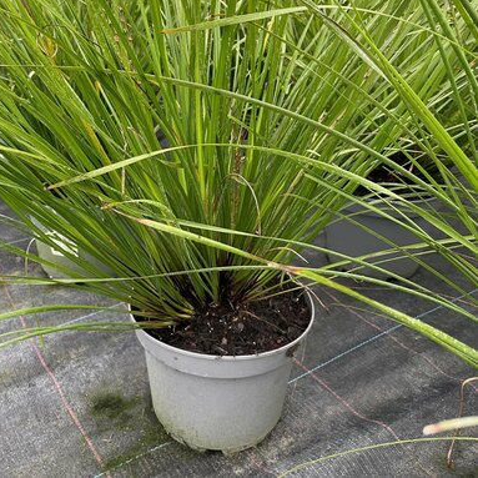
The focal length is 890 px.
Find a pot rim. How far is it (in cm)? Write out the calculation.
Location: (230, 357)
Edge pixels: (137, 332), (310, 330)
Apparent size = √((310 − 137)² + (332 − 330)²) = 173 px
True size ≈ 18.4 cm
Distance = focal length × true size / apparent size = 890 × 18.4 / 173 = 94.7 cm
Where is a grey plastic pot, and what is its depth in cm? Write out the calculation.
Location: (219, 393)
Edge pixels: (151, 393), (286, 391)
Apparent size = √((286 − 151)² + (393 − 391)²) = 135 px
True size ≈ 15.2 cm
Distance = focal length × true size / apparent size = 890 × 15.2 / 135 = 100.2 cm
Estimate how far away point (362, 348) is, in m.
1.21
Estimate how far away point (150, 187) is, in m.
0.88
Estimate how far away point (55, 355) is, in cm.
120.3
